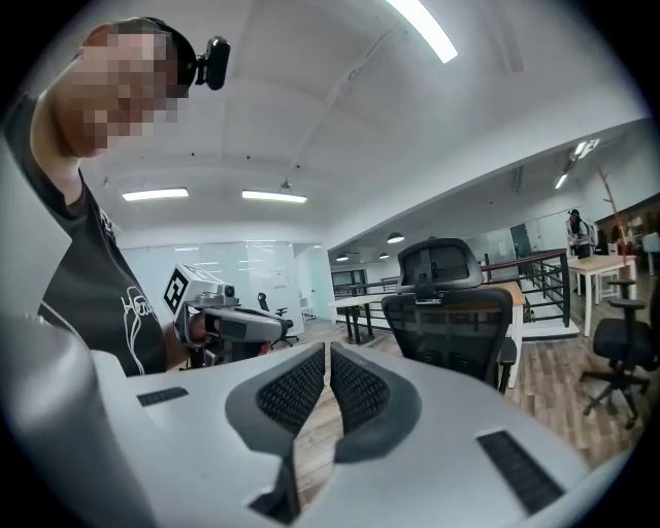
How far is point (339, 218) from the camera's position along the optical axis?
13.423 feet

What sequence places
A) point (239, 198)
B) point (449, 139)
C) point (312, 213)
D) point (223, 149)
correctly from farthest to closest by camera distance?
1. point (312, 213)
2. point (239, 198)
3. point (223, 149)
4. point (449, 139)

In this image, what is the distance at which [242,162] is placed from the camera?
8.295 feet

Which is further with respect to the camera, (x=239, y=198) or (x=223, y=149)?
(x=239, y=198)

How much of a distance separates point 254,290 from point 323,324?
2106 mm

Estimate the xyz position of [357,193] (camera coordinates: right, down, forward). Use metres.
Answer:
(0.659, -1.713, 3.495)

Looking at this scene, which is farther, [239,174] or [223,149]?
[239,174]

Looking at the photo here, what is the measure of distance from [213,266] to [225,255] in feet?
1.144

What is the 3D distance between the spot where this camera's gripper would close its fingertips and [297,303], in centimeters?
380.6

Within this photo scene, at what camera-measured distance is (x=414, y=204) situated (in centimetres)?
232.5

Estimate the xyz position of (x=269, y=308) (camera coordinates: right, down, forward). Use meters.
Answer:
(-1.359, 0.993, 3.335)

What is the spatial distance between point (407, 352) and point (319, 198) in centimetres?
419.5

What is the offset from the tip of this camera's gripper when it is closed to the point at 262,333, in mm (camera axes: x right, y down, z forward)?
(-63, 18, 40)

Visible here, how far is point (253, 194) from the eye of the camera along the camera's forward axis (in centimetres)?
237.8

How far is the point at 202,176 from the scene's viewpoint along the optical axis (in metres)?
2.479

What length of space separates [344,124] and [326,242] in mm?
2995

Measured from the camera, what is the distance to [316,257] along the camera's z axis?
469.4cm

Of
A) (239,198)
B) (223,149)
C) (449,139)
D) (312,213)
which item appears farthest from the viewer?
(312,213)

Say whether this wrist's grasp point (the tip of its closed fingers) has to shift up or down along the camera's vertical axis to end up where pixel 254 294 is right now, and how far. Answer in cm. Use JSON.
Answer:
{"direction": "down", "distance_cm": 59.7}

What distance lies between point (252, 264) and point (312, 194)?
2362mm

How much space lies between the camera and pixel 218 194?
3.089 metres

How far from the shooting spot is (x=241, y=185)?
3.065 metres

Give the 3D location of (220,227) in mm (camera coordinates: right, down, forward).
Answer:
(-2516, -868, 3104)

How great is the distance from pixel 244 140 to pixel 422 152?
3.068 metres

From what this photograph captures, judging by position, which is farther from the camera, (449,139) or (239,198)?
(239,198)

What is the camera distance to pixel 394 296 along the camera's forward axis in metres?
0.625

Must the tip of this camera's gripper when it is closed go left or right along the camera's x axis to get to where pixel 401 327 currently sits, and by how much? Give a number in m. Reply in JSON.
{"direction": "right", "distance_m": 0.329}
